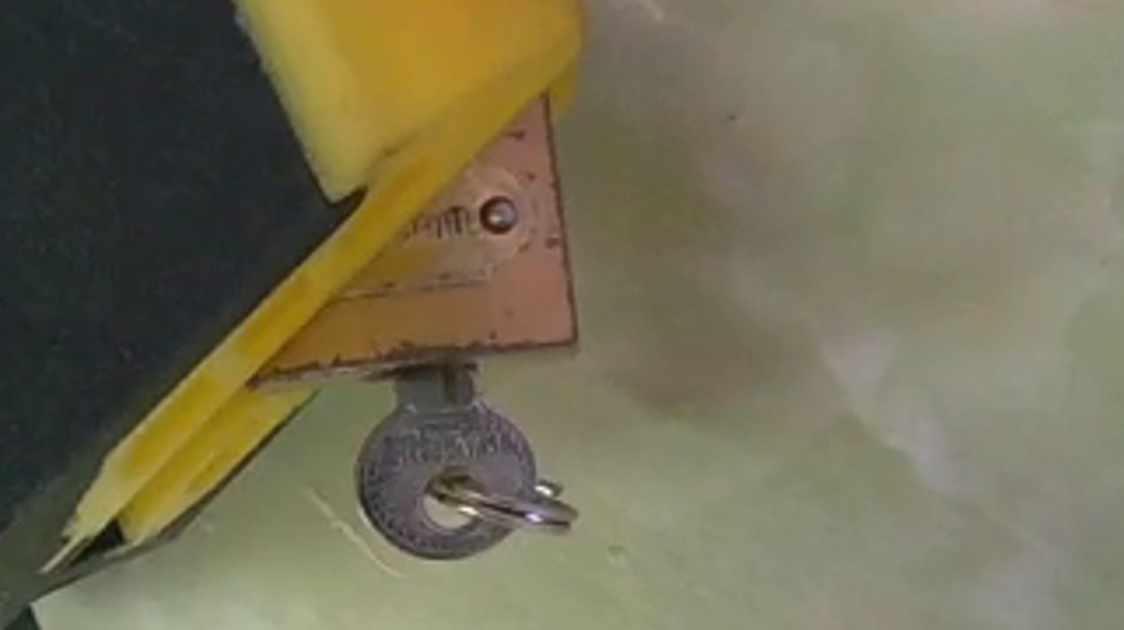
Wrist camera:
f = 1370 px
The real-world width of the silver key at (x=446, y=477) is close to 1.6 cm.
